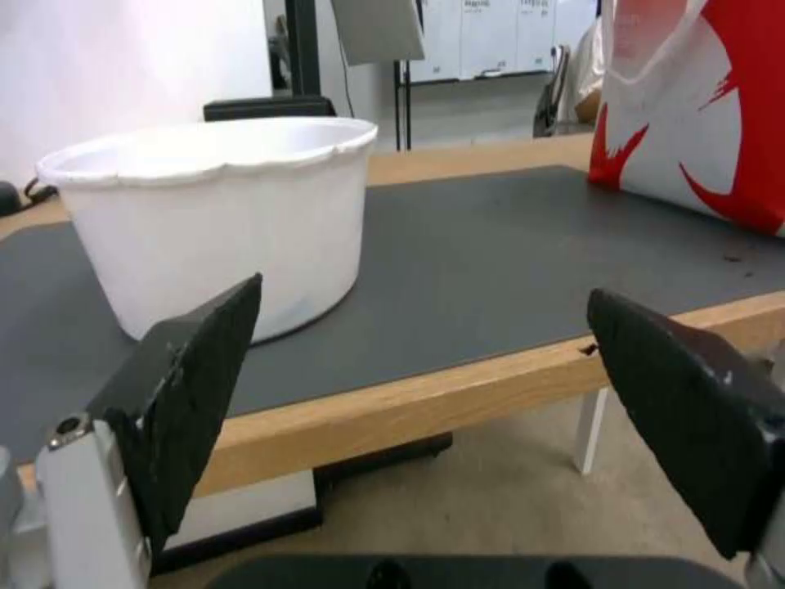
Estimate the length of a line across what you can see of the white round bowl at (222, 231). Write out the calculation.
Actual size ≈ 17.9 cm
Edges: (81, 239), (361, 224)
Size in pixels = √((361 - 81)² + (239 - 224)²) = 280 px
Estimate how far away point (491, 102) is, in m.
3.160
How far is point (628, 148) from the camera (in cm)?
46.9
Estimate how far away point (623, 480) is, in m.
1.133
